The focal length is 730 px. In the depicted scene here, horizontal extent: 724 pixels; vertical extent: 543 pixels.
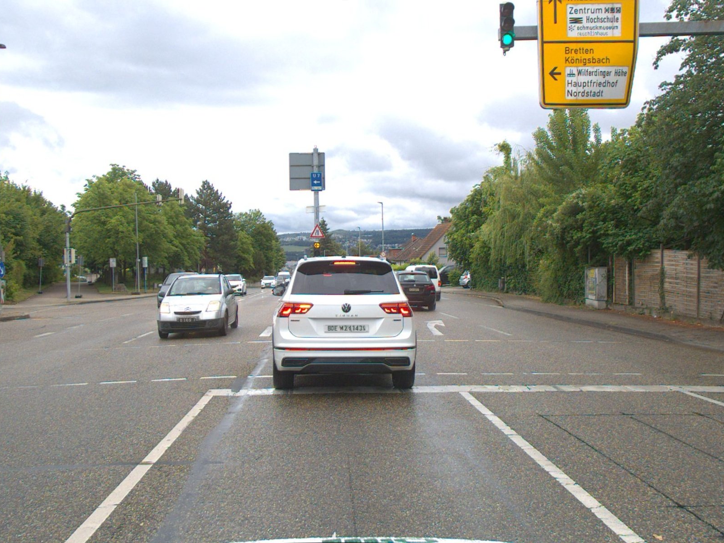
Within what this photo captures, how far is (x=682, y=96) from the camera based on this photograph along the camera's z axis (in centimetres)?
1813

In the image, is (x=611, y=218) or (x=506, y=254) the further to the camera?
(x=506, y=254)

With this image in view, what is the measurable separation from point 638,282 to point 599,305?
7.15ft

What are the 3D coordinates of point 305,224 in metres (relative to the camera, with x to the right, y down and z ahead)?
(-3.16, -2.52, 40.59)

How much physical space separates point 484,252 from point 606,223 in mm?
21857

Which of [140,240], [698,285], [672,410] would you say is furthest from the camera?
[140,240]

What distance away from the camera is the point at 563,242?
27.1 meters

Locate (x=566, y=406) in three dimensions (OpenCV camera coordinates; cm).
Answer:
(231, 145, 832)

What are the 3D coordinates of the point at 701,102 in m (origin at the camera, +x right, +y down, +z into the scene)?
(7.88, -3.74, 17.17)

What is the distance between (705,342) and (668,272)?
21.3 feet

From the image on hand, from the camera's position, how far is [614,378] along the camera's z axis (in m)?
10.4

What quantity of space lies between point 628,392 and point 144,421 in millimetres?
5857

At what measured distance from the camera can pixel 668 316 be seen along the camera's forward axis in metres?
21.6

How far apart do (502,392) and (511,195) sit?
1225 inches

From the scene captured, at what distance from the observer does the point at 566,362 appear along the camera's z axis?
12.3 meters

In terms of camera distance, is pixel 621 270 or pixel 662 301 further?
pixel 621 270

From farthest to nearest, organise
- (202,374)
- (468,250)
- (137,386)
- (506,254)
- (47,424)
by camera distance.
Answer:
(468,250) > (506,254) > (202,374) > (137,386) > (47,424)

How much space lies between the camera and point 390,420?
24.9 feet

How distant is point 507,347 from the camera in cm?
1456

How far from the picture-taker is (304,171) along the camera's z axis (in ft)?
134

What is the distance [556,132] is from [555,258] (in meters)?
4.77

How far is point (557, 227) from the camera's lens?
2625 cm
